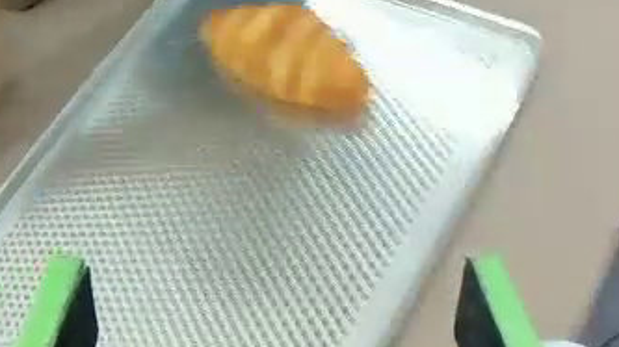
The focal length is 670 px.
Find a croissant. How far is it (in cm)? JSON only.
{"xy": [285, 52], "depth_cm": 45.6}
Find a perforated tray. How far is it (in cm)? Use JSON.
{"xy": [218, 257], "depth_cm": 42.8}
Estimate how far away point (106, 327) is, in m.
0.414
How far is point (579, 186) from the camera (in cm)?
39.7
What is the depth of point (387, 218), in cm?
41.5
